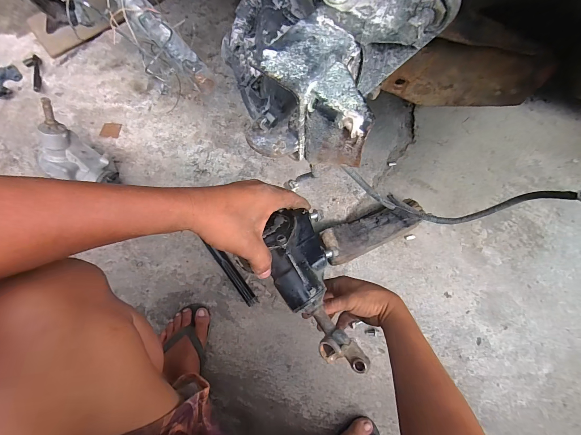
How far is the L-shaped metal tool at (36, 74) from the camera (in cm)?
86.6
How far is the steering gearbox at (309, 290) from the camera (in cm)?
32.0
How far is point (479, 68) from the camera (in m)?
0.345
